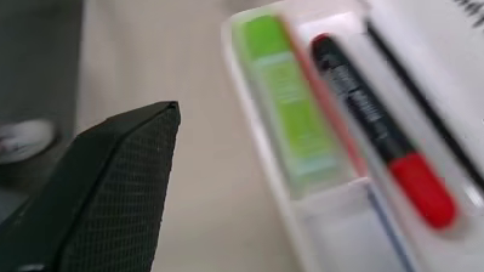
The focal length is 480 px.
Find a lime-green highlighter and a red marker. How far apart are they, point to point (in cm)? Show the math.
Lime-green highlighter: at (305, 140), depth: about 22.6 cm
Red marker: at (423, 188), depth: about 20.0 cm
Difference across the image: about 5.3 cm
Depth difference = 22.6 - 20.0 = 2.6 cm
Straight-line distance = sqrt(difference across the image^2 + depth difference^2) = sqrt(5.3^2 + 2.6^2) = 5.9 cm
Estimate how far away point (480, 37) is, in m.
0.211
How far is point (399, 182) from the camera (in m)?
0.208
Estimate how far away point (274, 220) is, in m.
0.211
